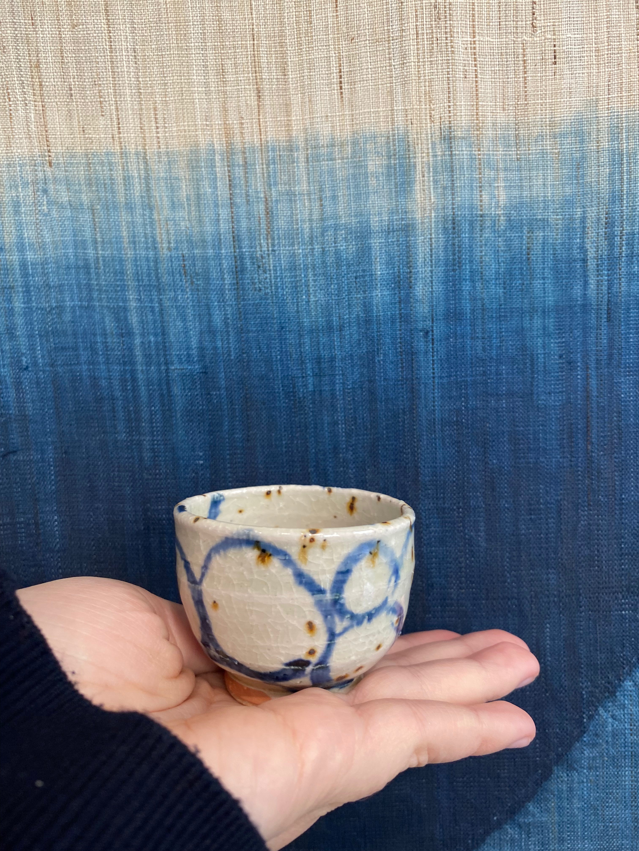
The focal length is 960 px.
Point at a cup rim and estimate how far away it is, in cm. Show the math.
Pixel: (297, 530)
Edges: (173, 511), (413, 513)
Span in pixels = sqrt((413 - 173)^2 + (513 - 511)^2) = 240 px
Real span: about 8.0 cm
Depth = focal length * real span / span in pixels = 960 * 8.0 / 240 = 32.0 cm
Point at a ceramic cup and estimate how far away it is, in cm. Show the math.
Pixel: (295, 582)
Edges: (179, 586), (411, 579)
Span in pixels = sqrt((411 - 179)^2 + (586 - 579)^2) = 232 px
Real span: about 7.7 cm
Depth = focal length * real span / span in pixels = 960 * 7.7 / 232 = 31.9 cm
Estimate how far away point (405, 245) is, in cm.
40.8
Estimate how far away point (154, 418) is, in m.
0.416
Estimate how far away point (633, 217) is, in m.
0.407
